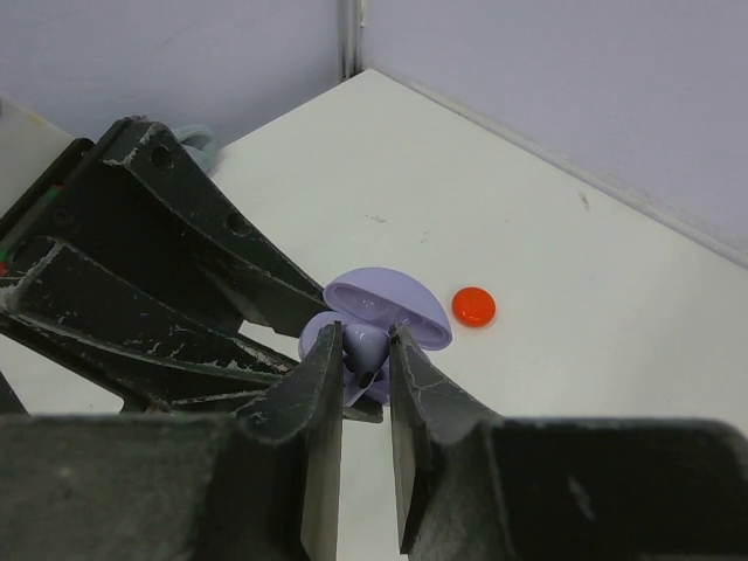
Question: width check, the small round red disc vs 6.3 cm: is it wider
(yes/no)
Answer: No

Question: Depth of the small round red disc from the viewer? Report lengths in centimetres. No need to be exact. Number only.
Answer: 51

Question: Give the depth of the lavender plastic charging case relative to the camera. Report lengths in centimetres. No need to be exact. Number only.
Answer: 15

